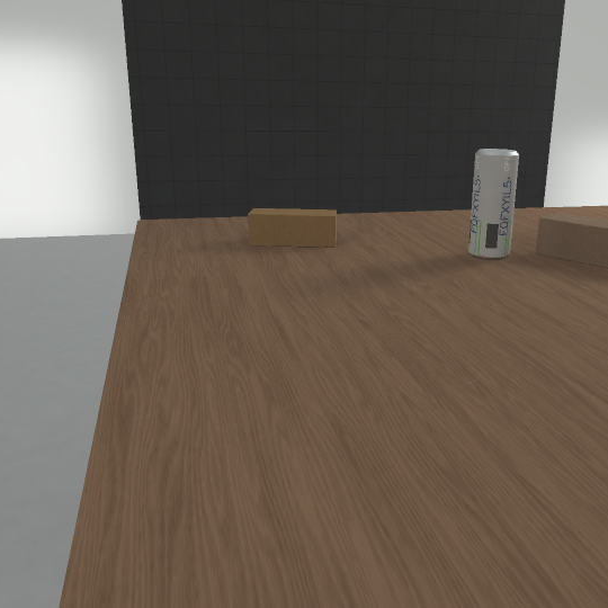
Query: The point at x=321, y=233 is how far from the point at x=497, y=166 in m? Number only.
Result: 0.243
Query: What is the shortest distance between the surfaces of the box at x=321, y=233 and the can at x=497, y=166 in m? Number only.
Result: 0.176
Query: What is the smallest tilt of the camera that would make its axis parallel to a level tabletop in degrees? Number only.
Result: 18
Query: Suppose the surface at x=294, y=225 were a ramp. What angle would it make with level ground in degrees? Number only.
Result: 90
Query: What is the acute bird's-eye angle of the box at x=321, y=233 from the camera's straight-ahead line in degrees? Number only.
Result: 85
